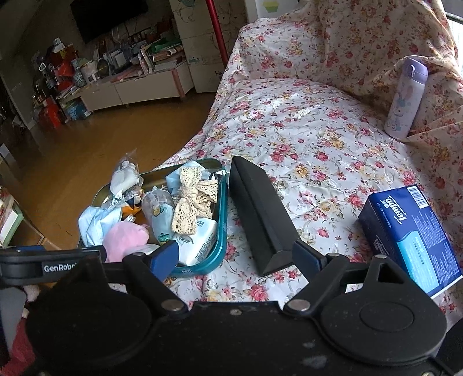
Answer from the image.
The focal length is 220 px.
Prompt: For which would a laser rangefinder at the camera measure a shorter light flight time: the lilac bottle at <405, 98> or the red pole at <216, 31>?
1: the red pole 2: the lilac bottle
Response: 2

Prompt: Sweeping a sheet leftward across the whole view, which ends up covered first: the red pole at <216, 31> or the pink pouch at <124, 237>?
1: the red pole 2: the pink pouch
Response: 1

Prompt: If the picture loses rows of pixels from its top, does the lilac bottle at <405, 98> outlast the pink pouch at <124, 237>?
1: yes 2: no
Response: 2

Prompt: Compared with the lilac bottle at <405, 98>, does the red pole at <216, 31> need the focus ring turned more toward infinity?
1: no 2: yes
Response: 2

